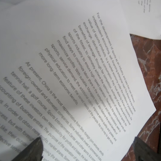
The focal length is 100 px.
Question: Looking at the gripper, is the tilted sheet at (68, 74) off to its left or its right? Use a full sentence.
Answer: To center on the tilted sheet at (68, 74), the arm must translate left.

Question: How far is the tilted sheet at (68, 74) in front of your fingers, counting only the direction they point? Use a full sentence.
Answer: The remaining forward travel before the fingers are even with the tilted sheet at (68, 74) is 0.034 metres.

